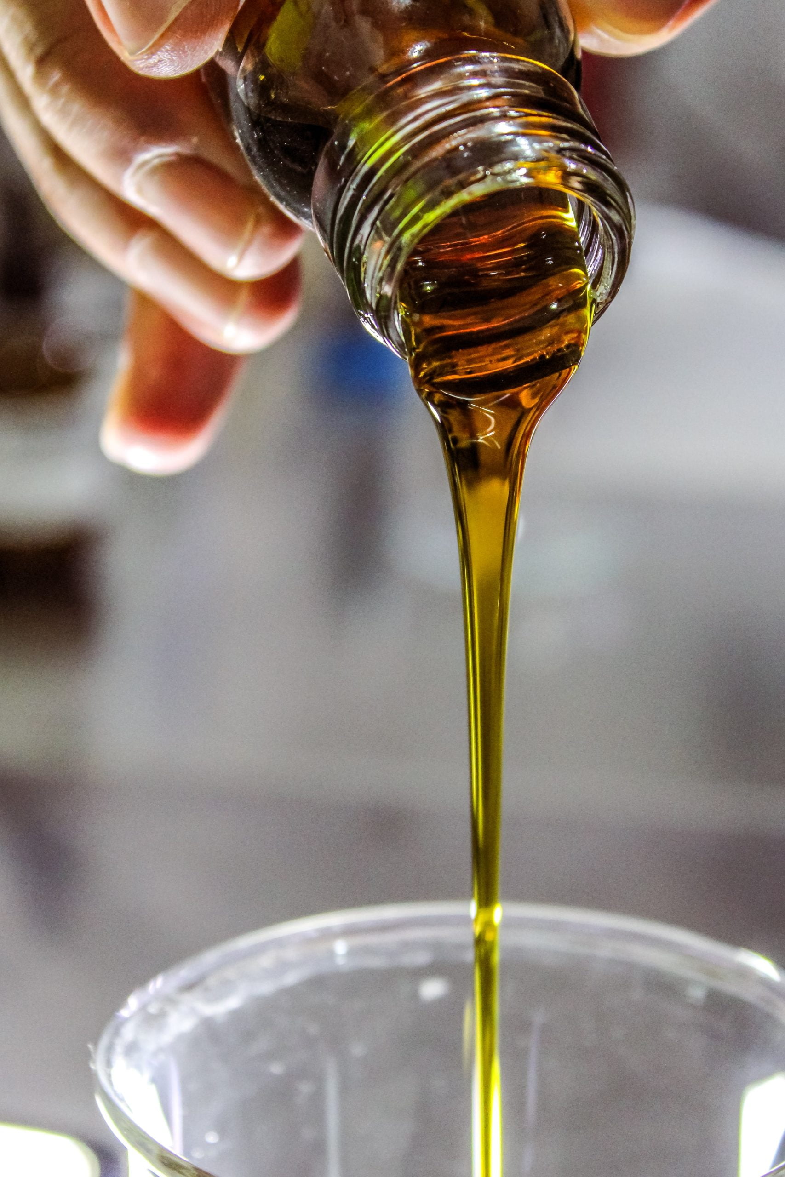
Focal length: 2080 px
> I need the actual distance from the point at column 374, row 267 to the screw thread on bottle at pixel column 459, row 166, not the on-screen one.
13 mm.
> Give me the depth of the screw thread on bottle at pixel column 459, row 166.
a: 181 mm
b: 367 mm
a
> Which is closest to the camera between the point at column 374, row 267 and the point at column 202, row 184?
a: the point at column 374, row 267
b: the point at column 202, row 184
a
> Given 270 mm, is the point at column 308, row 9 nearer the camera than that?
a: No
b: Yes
b
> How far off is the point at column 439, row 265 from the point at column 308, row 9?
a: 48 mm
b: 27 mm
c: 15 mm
b
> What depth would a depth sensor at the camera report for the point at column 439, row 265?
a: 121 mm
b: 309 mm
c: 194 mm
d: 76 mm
c
